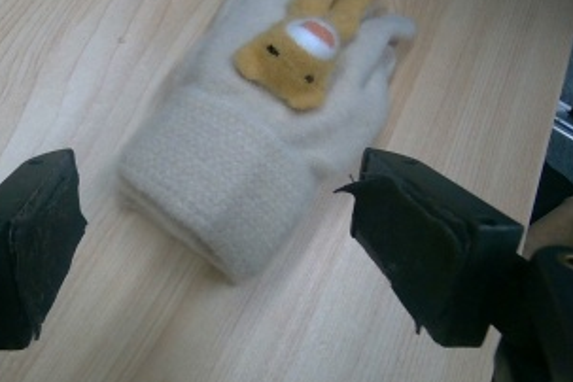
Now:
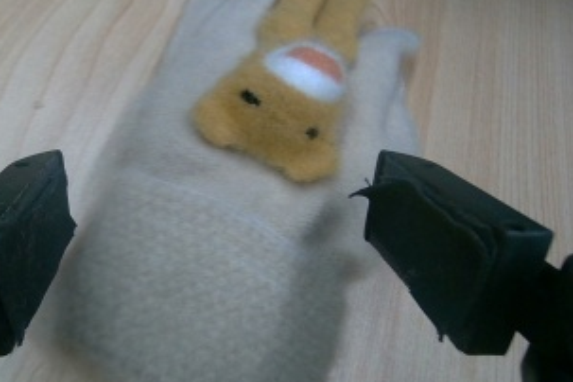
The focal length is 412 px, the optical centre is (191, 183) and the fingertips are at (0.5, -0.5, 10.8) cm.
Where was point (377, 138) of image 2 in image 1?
[356, 92]
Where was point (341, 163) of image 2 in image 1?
[326, 102]
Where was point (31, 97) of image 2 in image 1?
[116, 33]
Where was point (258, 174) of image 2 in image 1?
[271, 100]
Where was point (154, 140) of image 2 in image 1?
[207, 70]
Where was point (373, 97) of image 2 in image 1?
[359, 63]
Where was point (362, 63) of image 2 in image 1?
[359, 39]
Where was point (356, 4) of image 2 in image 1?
out of view
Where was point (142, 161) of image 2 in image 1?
[199, 82]
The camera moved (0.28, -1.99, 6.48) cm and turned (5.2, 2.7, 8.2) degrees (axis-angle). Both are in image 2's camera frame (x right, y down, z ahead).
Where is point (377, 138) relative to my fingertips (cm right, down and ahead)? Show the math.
In image 1: (356, 92)
Lens distortion: small
With the camera's turn undone = (356, 92) rotated by (-5.2, -2.7, -8.2) degrees = (320, 111)
Shift in x = 320 - 377 = -57 px
Pixels from centre = 320 - 191 = 129 px
Depth = (focal length * move right - pixels from centre * move ahead) / shift = (412 * 0.28 - 129 * 6.48) / (-57) = (115.36 - 835.92) / (-57) = -720.56 / (-57) = 12.6 cm
Right of the camera = (x - centre x) * depth / focal length = (377 - 191) * 12.6 / 412 = 5.7 cm
Down from the camera = (y - centre y) * depth / focal length = (138 - 183) * 12.6 / 412 = -1.4 cm
From the fingertips = (right, down, depth) - fingertips = (5.7, -1.4, 12.6) - (0.5, -0.5, 10.8) = (5.2, -0.9, 1.8) cm
Between the fingers? no
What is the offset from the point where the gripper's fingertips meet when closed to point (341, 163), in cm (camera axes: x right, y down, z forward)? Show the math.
In image 1: (326, 102)
Lens distortion: small
With the camera's turn undone = (326, 102) rotated by (-5.2, -2.7, -8.2) degrees = (293, 125)
Shift in x = 293 - 341 = -48 px
Pixels from centre = 293 - 191 = 102 px
Depth = (focal length * move right - pixels from centre * move ahead) / shift = (412 * 0.28 - 102 * 6.48) / (-48) = (115.36 - 660.96) / (-48) = -545.6 / (-48) = 11.4 cm
Right of the camera = (x - centre x) * depth / focal length = (341 - 191) * 11.4 / 412 = 4.2 cm
Down from the camera = (y - centre y) * depth / focal length = (163 - 183) * 11.4 / 412 = -0.6 cm
From the fingertips = (right, down, depth) - fingertips = (4.2, -0.6, 11.4) - (0.5, -0.5, 10.8) = (3.7, -0.1, 0.6) cm
Between the fingers? maybe
